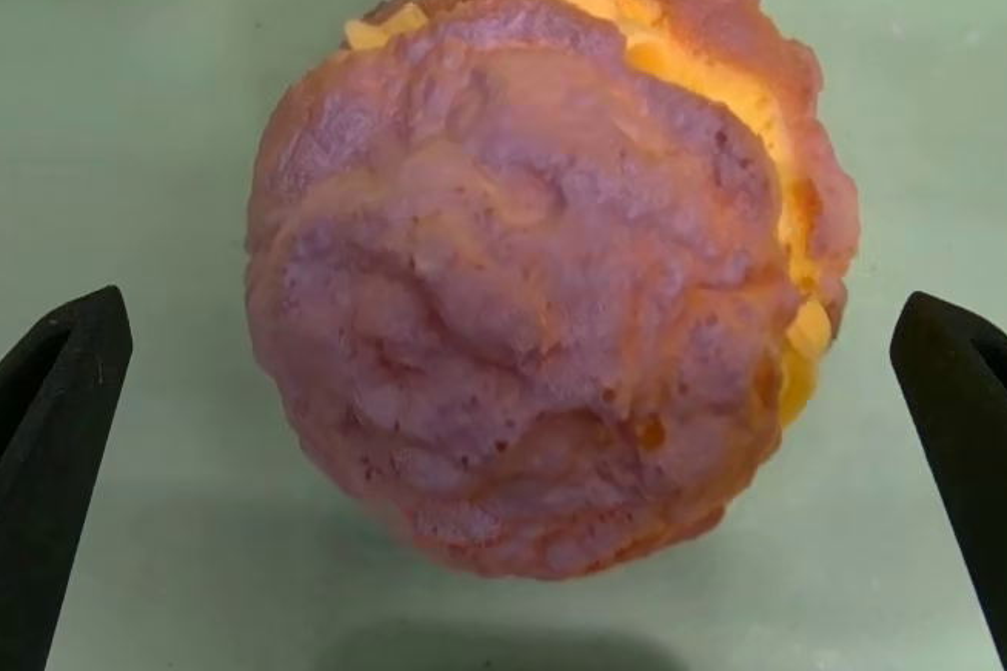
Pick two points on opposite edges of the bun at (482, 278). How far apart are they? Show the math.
Actual size ≈ 7.1 cm
Opposite edges: (252, 348), (842, 171)
Apparent size = √((842 - 252)² + (348 - 171)²) = 616 px
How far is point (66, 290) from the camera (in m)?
0.15
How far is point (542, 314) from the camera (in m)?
0.09
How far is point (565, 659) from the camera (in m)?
0.16
